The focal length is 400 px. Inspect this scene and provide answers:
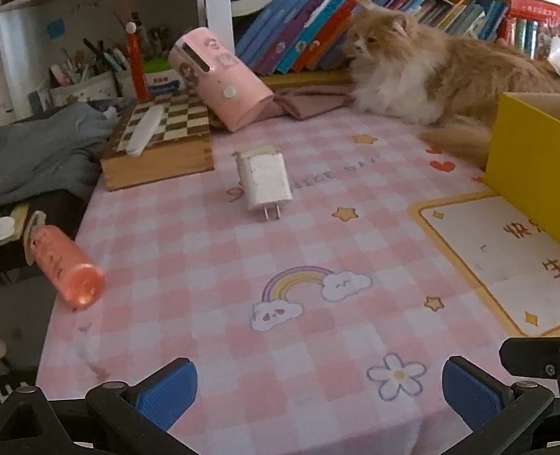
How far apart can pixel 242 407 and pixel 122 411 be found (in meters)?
0.174

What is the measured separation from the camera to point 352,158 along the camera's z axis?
1.675ft

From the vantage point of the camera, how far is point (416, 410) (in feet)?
0.725

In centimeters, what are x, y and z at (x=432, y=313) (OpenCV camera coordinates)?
(11.7, 6.5, 28.7)

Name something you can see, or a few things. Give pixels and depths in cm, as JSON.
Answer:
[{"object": "orange-pink bottle", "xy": [66, 265], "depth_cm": 30.7}, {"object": "wooden chessboard box", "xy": [158, 142], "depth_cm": 48.7}, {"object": "long-haired orange cat", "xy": [432, 67], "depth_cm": 58.7}, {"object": "pink cylindrical case", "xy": [220, 77], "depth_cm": 55.1}, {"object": "white charger plug", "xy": [264, 183], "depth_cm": 39.5}]

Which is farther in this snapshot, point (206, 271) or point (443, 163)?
point (443, 163)

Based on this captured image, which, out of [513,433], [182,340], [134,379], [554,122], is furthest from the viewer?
[554,122]

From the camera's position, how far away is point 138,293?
1.087ft

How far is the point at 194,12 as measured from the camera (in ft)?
2.648

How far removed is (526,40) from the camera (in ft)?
2.724

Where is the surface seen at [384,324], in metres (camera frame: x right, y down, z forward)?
(0.077, 0.072, 0.282)

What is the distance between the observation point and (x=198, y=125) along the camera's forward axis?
1.721ft

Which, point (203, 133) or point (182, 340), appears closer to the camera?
point (182, 340)

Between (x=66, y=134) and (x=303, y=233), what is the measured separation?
0.371m

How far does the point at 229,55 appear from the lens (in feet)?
1.852

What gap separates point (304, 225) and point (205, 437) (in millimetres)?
231

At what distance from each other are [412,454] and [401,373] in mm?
61

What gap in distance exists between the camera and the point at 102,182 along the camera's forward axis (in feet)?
1.696
